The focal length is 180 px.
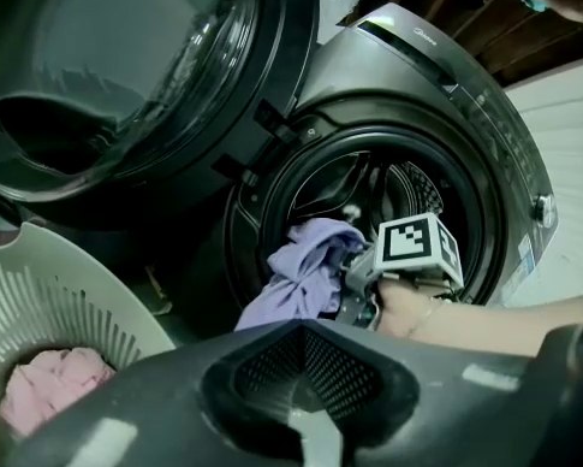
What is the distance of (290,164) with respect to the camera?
270mm

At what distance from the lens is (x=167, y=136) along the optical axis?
0.482 ft

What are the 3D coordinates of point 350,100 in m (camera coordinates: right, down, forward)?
(0.084, -0.192, 0.218)

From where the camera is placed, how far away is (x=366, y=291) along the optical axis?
0.626 ft

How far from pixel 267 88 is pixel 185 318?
0.505 meters

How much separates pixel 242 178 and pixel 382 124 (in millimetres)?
221

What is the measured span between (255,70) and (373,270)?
0.245 meters

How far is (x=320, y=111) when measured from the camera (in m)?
0.234

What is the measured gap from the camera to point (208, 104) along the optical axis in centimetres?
14.6

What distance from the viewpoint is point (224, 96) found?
152 mm

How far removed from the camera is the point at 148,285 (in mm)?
407

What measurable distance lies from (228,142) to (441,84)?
31.8 centimetres

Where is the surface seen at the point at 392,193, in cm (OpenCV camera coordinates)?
(38.6, -15.4, 62.7)

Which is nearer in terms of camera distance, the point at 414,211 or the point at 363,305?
the point at 363,305

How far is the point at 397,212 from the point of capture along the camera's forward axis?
636mm

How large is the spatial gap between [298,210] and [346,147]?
0.483 m

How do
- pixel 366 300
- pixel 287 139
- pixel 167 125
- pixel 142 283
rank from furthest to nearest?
pixel 142 283 → pixel 287 139 → pixel 366 300 → pixel 167 125

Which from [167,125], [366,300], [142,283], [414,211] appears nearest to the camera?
[167,125]

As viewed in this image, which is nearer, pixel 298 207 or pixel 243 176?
pixel 243 176

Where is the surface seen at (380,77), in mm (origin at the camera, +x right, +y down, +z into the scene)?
(125, -222, 192)

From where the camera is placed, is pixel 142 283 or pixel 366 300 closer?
pixel 366 300

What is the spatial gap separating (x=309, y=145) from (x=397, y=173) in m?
0.527

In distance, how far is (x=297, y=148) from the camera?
259 mm
